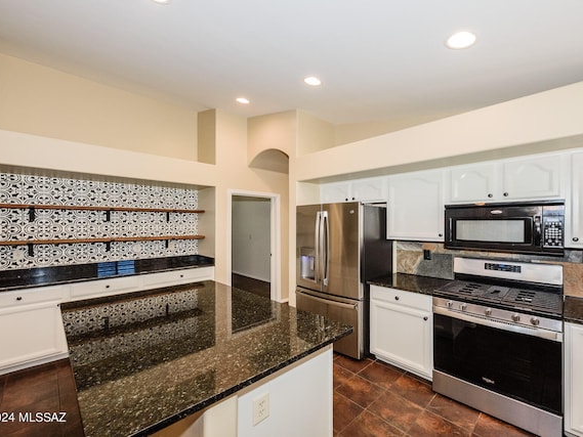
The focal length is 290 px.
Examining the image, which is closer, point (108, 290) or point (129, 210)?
point (108, 290)

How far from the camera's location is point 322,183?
381 cm

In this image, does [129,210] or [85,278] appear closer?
[85,278]

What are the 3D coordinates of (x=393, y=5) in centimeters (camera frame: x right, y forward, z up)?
(61, 169, 127)

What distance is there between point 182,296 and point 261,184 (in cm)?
263

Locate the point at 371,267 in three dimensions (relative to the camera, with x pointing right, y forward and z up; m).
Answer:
(0.85, 3.02, -0.52)

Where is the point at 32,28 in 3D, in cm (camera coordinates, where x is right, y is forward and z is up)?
(-198, 230, 146)

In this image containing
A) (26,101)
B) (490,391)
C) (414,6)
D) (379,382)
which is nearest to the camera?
(414,6)

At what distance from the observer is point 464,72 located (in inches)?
90.8

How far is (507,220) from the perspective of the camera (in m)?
2.30

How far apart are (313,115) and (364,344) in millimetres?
2819

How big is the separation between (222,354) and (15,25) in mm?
2909

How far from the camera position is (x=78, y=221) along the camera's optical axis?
3517mm

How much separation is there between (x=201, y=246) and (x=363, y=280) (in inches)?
98.9

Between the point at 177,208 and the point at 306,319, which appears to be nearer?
the point at 306,319

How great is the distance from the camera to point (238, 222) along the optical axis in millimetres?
7592

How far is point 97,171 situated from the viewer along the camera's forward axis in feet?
10.4

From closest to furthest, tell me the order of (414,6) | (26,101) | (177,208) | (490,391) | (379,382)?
1. (414,6)
2. (490,391)
3. (379,382)
4. (26,101)
5. (177,208)

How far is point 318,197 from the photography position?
3.90 meters

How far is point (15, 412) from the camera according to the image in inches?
90.8

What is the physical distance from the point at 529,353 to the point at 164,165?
3.98m

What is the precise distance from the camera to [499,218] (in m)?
2.32

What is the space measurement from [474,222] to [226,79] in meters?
2.71
